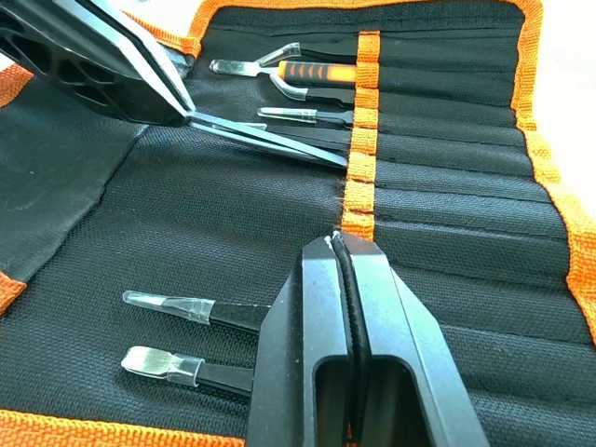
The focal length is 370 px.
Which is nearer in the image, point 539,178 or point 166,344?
point 166,344

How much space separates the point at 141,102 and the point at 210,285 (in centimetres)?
7.0

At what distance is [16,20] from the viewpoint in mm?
106

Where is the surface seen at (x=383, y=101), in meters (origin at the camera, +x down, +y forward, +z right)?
(-0.051, 0.157, 0.037)

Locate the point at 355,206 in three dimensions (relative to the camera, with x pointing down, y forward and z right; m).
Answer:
(-0.005, 0.117, 0.019)

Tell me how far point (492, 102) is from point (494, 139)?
0.025m

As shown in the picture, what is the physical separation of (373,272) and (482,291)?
0.152ft

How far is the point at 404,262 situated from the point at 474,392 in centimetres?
3.7

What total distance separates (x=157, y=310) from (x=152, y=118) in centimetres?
7.1

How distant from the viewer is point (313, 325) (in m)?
0.062

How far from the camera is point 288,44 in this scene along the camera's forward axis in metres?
0.183

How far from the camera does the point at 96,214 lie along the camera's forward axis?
12.1 cm

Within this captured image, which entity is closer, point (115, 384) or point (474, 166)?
point (115, 384)

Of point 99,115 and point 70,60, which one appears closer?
point 70,60

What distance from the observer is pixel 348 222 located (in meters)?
0.113

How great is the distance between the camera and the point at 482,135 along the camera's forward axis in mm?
140

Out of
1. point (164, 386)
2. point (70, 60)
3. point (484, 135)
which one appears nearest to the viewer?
point (164, 386)

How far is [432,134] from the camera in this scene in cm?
14.2

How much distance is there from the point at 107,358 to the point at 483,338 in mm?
96

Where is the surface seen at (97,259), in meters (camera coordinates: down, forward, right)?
(0.012, 0.110, -0.060)

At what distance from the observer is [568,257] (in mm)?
102

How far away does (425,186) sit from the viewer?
0.123m

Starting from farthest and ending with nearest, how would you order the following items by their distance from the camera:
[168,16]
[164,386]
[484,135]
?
[168,16]
[484,135]
[164,386]
